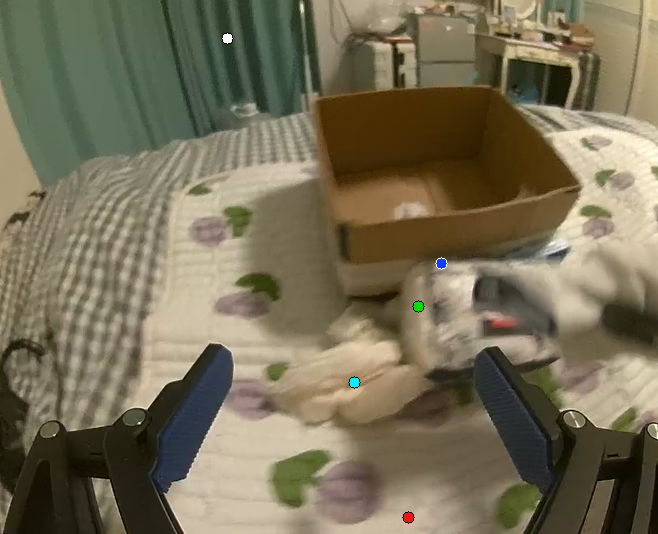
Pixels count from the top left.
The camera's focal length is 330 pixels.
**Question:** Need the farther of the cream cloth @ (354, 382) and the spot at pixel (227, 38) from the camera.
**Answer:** the spot at pixel (227, 38)

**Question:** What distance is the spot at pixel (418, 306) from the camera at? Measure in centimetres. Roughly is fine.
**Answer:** ~22 cm

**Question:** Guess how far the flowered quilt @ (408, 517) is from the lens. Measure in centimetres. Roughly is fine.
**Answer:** ~15 cm

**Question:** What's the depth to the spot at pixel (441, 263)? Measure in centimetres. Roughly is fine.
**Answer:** ~23 cm

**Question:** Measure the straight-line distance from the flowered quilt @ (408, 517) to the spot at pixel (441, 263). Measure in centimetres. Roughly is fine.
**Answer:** ~18 cm

